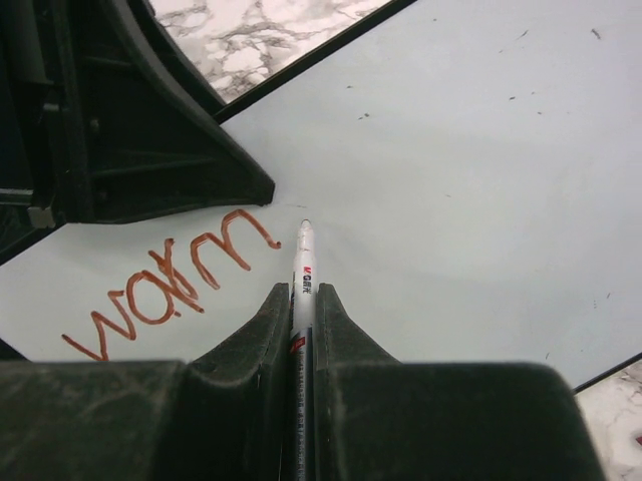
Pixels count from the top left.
Measured in 3D, the distance from pixel (273, 122) to pixel (392, 148) is 59 mm.
The range from the camera to pixel (76, 262) is 192 mm.
Pixel (193, 149) sits 158 mm from the camera.
In the real scene, pixel (488, 304) and pixel (287, 34) are separated by 435 mm, point to point.
The depth of pixel (488, 304) is 244 mm.
